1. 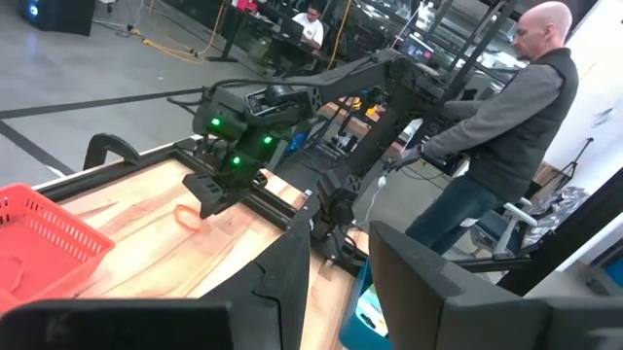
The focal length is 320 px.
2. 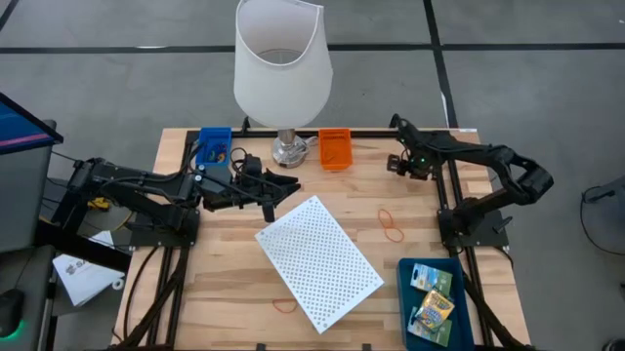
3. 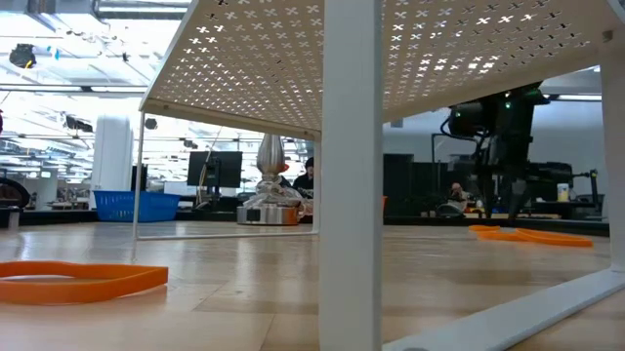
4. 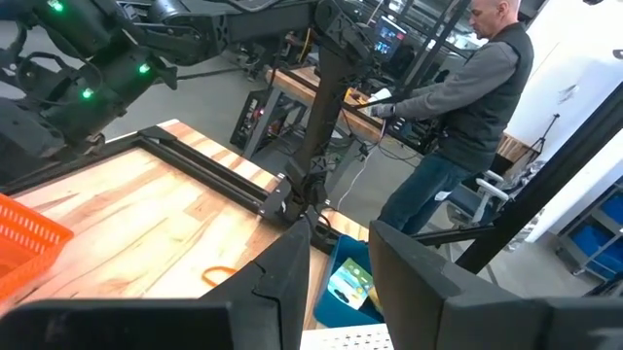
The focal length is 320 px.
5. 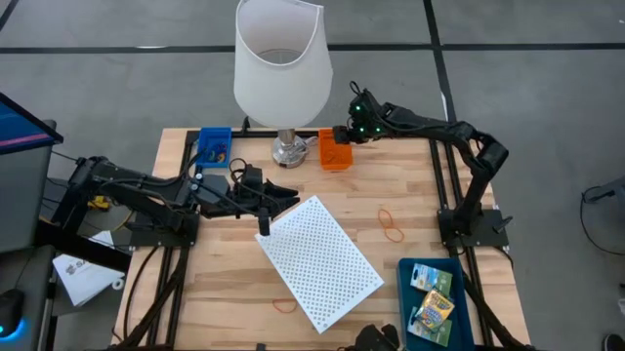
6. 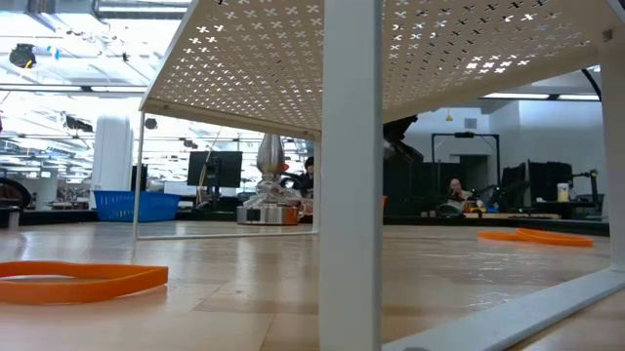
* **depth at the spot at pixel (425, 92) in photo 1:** 53.7 cm
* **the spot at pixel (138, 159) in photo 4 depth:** 65.4 cm
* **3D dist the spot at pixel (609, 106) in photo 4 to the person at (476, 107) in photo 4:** 92.2 cm
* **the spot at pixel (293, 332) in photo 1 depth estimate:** 7.2 cm
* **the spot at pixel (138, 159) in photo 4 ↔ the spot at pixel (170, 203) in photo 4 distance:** 14.2 cm
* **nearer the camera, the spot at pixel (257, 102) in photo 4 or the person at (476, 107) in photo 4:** the person at (476, 107) in photo 4
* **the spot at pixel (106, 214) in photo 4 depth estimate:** 50.4 cm
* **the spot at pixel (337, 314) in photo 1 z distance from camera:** 56.2 cm
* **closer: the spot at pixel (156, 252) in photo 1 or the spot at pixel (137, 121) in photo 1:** the spot at pixel (156, 252) in photo 1
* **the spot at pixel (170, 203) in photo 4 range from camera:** 59.4 cm
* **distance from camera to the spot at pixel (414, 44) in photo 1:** 318.8 cm
